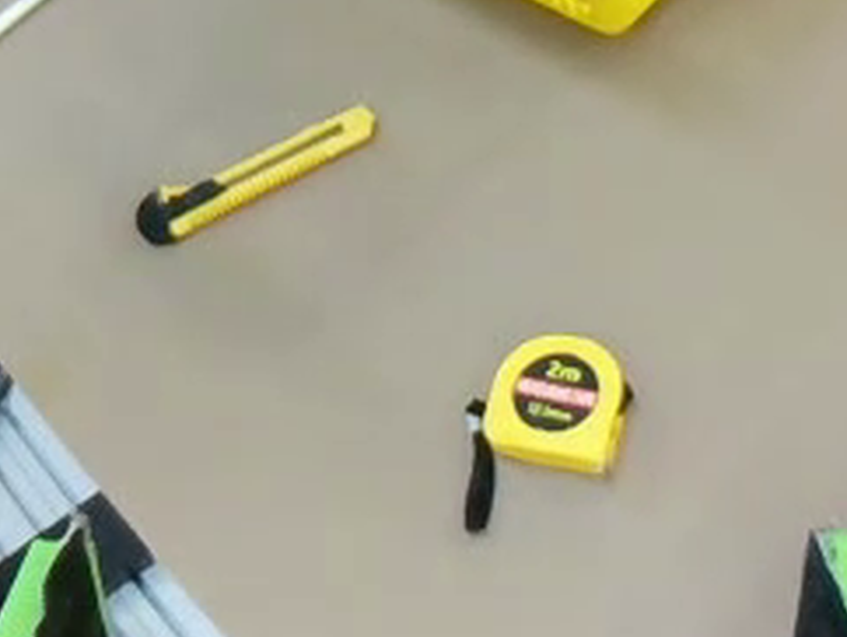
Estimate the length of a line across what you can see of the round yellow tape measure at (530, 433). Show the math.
Actual size ≈ 6.8 cm
Opposite edges: (469, 431), (620, 437)
Apparent size = √((620 − 469)² + (437 − 431)²) = 151 px
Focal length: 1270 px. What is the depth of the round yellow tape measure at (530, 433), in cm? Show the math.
Depth = focal length × actual size ÷ apparent size = 1270 × 6.8 ÷ 151 = 57.2 cm
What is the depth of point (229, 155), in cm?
71.9
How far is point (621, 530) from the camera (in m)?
0.52
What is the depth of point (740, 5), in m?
0.67
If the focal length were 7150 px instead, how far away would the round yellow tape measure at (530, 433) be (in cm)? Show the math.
Depth = focal length × actual size ÷ apparent size = 7150 × 6.8 ÷ 151 = 322.0 cm
